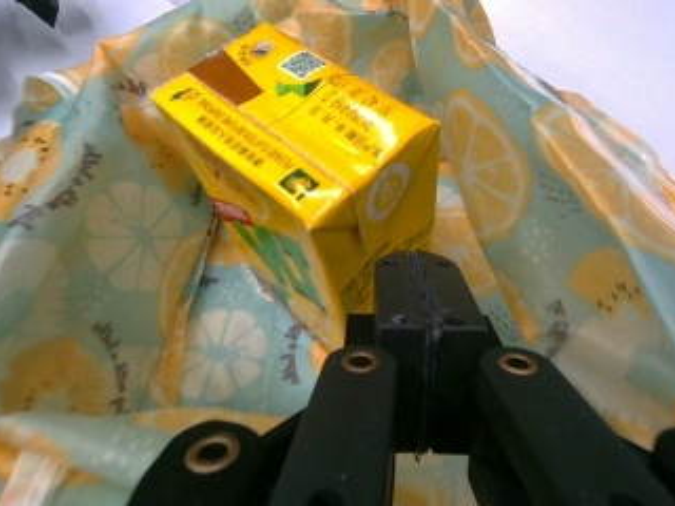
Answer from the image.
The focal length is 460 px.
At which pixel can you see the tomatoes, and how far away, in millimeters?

The camera can't see the tomatoes from here.

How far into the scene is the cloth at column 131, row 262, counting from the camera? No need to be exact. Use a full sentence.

The estimated depth of the cloth at column 131, row 262 from the camera is 172 mm.

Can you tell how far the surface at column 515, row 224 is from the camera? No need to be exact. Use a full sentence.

Along the camera's viewing axis, the surface at column 515, row 224 is 141 mm out.

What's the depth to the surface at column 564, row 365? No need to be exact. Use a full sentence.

The distance from the camera to the surface at column 564, row 365 is 114 mm.

